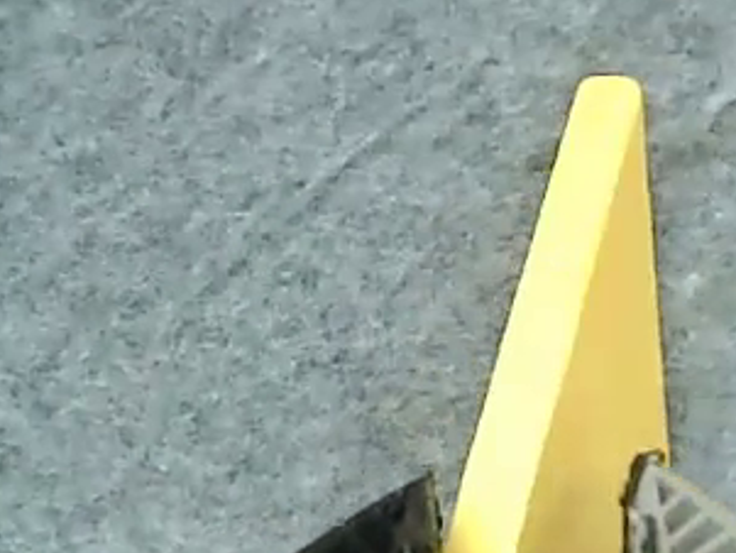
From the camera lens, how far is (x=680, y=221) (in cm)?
14.5

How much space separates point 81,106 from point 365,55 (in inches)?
1.54

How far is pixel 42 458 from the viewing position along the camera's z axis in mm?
171

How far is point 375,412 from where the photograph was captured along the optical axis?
0.523 feet

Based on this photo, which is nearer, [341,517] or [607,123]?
[607,123]

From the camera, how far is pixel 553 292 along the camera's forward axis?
0.130 m

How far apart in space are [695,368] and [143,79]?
0.276 ft

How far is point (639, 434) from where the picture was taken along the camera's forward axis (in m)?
0.141

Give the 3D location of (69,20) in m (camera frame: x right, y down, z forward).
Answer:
(-0.038, -0.033, 0.153)

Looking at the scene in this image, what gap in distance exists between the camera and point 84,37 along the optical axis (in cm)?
15.3

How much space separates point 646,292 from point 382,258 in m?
0.037

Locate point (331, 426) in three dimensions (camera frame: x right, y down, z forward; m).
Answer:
(-0.005, 0.022, 0.161)

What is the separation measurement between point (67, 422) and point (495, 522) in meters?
0.075

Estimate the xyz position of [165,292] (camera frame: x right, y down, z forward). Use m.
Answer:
(-0.028, 0.002, 0.160)

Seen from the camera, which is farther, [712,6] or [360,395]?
[360,395]

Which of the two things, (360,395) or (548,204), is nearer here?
(548,204)

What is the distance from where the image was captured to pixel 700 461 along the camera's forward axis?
153 mm

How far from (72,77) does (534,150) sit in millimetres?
62

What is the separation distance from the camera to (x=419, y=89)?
0.147 m

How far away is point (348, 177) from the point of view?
0.151m

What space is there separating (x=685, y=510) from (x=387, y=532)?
3.2 cm
